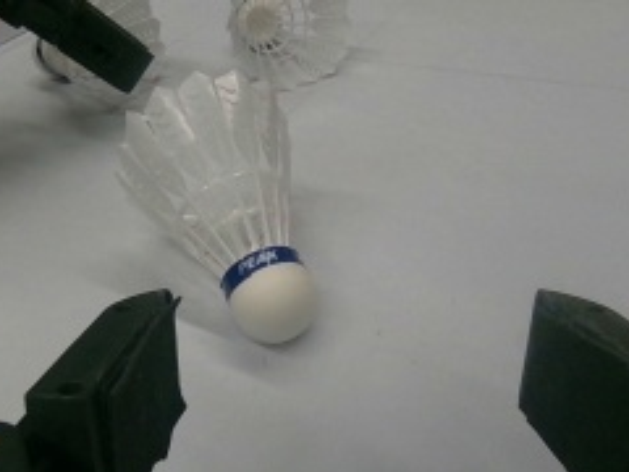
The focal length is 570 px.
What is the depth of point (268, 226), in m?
0.169
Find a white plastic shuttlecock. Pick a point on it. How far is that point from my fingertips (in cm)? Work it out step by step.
Where the fingertips would meet: pixel (350, 347), depth ≈ 11.2 cm
White plastic shuttlecock: pixel (203, 148), depth ≈ 17.2 cm
Ahead = object depth − fingertip depth = 17.2 − 11.2 = 6.0 cm
Right of the fingertips ≈ -4.0 cm
Down from the fingertips ≈ -5.7 cm
Total distance = √(ahead² + right² + down²) = √(6.0² + (-4.0)² + (-5.7)²) = 9.2 cm
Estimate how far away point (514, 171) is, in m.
0.222
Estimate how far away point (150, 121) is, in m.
0.174
